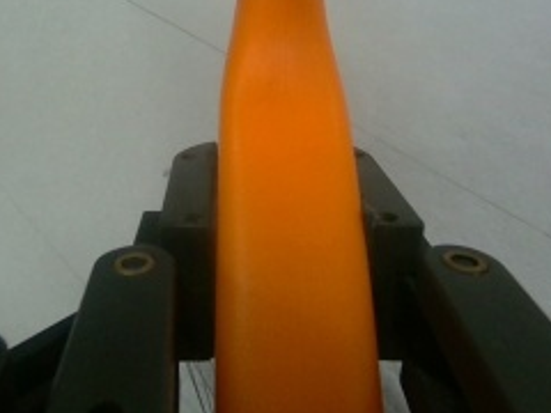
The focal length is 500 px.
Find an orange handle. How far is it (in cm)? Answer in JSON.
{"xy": [295, 310], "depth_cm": 7.1}
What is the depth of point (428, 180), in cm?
14.2
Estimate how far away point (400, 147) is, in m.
0.148
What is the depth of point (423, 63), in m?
0.158
